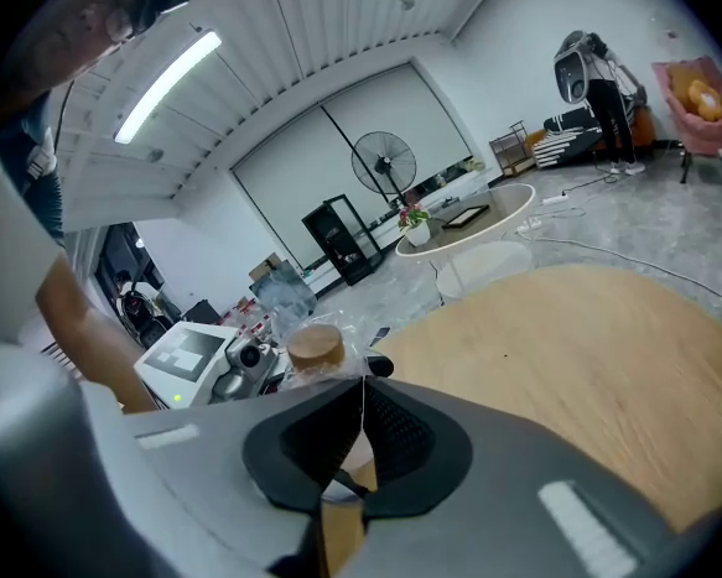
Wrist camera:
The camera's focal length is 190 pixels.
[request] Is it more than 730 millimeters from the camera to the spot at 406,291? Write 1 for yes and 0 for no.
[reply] 1
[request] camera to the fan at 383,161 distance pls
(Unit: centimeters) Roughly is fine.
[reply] Close to 191 centimeters.
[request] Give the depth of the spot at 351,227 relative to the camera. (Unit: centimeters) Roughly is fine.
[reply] The spot at 351,227 sits about 237 centimeters away.
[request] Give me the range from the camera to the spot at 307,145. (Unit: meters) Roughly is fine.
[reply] Roughly 2.41 meters.
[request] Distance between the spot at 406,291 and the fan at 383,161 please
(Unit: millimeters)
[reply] roughly 1565 millimeters
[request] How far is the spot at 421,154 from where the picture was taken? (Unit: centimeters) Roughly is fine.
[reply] I'd say 250 centimeters.
